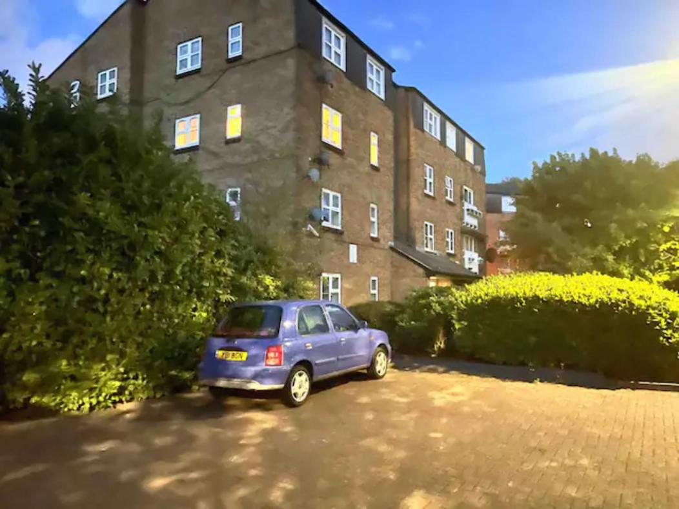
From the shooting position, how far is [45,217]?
730cm

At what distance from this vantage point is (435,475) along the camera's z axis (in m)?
5.11

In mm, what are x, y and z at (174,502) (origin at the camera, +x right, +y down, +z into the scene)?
(-1383, 2084, 4539)

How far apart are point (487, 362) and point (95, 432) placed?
8.41 metres

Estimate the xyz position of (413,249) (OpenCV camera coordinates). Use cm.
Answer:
(340, -21, 2488)

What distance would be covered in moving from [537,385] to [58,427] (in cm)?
779

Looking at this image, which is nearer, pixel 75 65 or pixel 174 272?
pixel 174 272

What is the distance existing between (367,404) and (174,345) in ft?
10.6

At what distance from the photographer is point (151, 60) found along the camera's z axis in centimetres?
2164

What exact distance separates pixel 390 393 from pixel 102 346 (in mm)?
4450

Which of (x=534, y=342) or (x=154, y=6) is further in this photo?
(x=154, y=6)

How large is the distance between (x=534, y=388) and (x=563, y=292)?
244 cm

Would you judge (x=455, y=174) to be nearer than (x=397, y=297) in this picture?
No

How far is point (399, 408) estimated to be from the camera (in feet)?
25.8

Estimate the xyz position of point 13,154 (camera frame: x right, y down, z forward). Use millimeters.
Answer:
(-4270, -1312, 7098)

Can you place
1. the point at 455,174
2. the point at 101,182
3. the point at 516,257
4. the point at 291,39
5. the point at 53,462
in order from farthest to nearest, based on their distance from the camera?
1. the point at 455,174
2. the point at 516,257
3. the point at 291,39
4. the point at 101,182
5. the point at 53,462

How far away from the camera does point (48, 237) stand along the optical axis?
24.1 ft

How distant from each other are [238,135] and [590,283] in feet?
40.4

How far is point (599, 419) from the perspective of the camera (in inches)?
288

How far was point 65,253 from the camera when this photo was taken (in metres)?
7.31

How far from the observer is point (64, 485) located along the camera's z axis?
4.93 meters

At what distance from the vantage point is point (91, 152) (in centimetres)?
778

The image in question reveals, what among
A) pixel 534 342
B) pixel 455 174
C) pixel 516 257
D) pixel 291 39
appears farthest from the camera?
pixel 455 174
